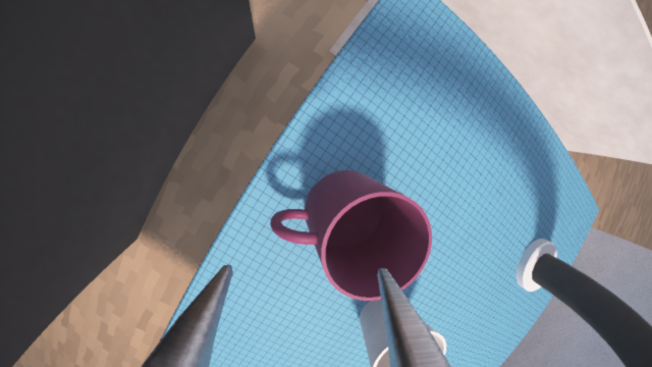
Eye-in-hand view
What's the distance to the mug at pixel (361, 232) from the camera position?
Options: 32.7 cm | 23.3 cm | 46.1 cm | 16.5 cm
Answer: 32.7 cm
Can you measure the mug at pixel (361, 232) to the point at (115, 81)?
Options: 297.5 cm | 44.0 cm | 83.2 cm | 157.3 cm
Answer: 44.0 cm
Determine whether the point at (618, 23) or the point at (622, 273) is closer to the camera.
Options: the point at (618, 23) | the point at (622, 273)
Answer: the point at (618, 23)
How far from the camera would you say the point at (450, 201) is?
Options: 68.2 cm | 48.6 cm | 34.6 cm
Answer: 34.6 cm
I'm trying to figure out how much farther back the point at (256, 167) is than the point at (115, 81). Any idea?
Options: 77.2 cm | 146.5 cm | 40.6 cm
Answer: 77.2 cm
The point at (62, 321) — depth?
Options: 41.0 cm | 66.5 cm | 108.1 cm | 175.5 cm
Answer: 108.1 cm
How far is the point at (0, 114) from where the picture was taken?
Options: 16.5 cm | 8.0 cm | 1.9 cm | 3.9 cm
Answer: 16.5 cm
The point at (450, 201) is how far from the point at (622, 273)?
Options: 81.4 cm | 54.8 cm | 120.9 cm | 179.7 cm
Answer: 54.8 cm
